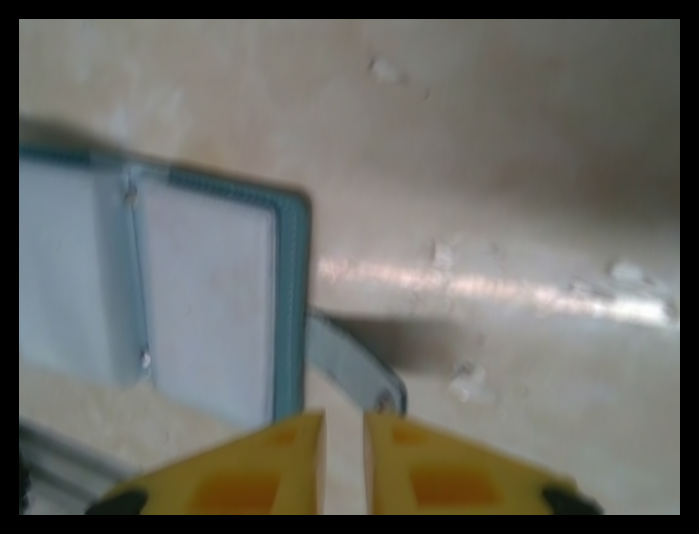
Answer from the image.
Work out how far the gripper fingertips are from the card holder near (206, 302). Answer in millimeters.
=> 108
